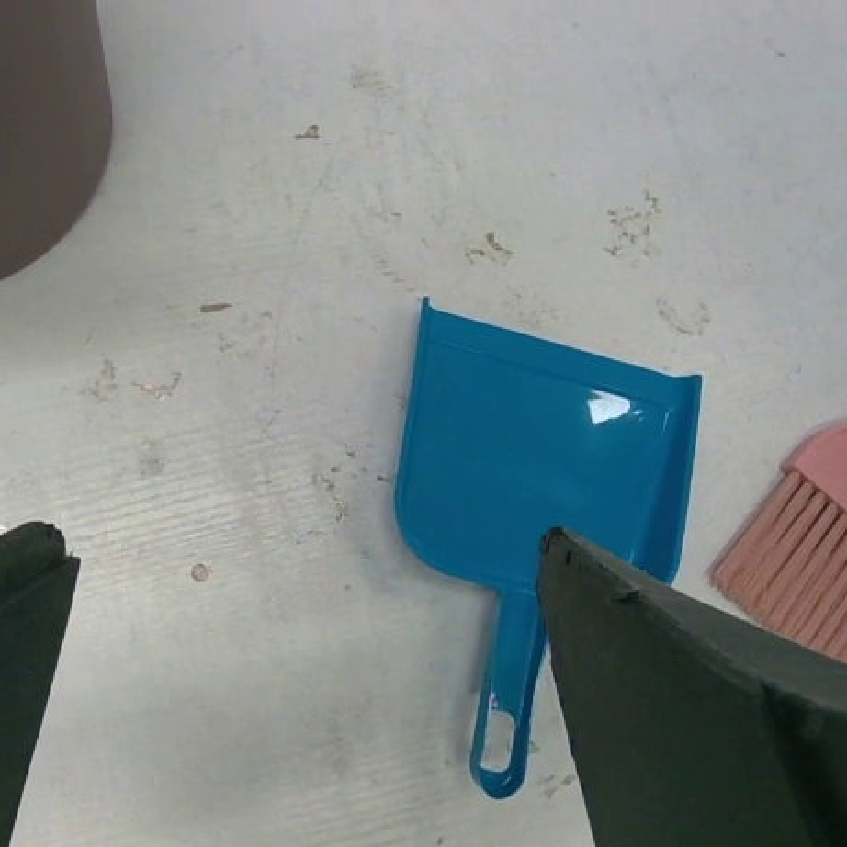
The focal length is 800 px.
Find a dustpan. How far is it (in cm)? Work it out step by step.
Pixel: (550, 436)
Edge pixels: (497, 797), (563, 346)
Size in the image = sqrt((563 - 497)^2 + (797 - 346)^2) = 456 px
Actual size ≈ 18.5 cm
Depth = focal length * actual size / size in the image = 800 * 18.5 / 456 = 32.5 cm
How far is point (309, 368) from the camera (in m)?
0.334
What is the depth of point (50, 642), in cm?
13.9
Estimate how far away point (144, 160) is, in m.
0.345
